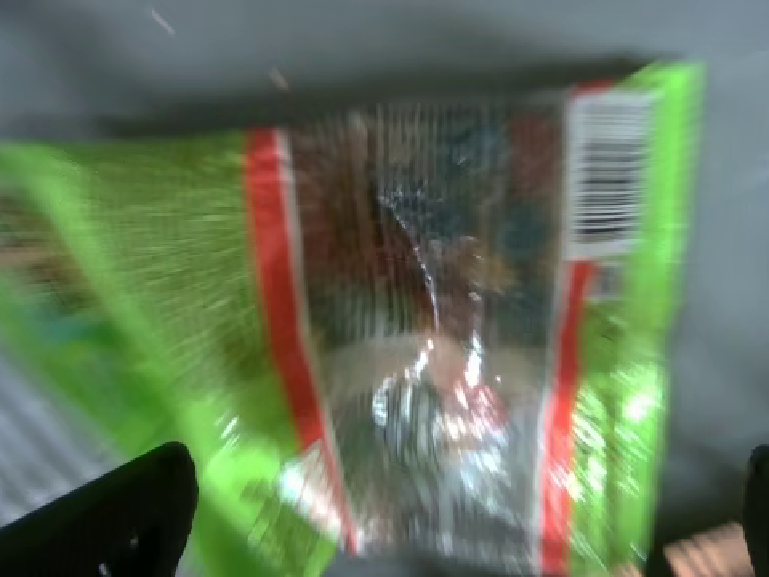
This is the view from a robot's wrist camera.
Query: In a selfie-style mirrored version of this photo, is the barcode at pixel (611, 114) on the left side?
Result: yes
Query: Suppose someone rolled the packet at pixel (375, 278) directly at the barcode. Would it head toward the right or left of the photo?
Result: right
